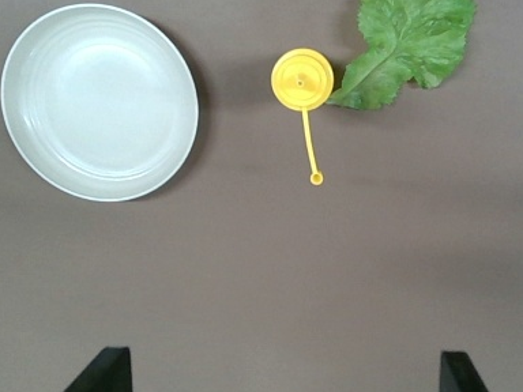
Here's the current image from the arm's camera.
I need the distance between the fingertips and the leaf at 417,11.
roughly 42 cm
